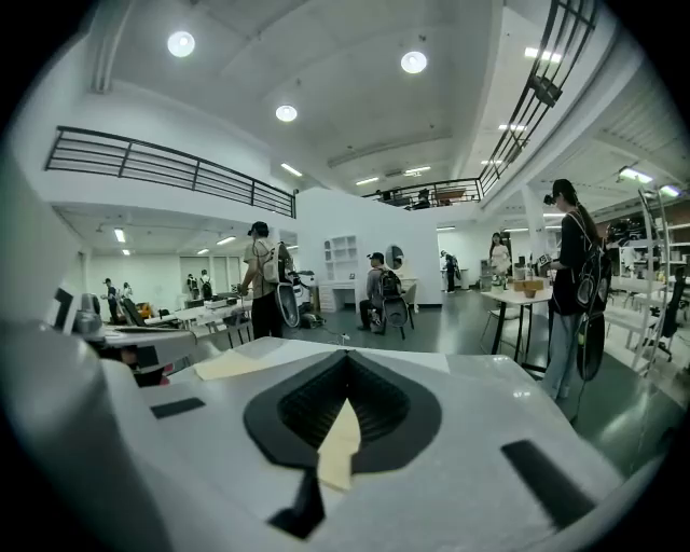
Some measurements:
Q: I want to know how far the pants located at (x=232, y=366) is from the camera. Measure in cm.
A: Around 49.3 centimeters.
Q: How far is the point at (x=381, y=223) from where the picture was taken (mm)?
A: 3872 millimeters, roughly.
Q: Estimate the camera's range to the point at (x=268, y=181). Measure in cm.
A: Roughly 436.1 centimeters.
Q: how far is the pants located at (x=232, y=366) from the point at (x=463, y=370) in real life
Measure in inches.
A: About 32.0 inches, straight-line.
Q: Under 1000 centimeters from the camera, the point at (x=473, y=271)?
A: yes
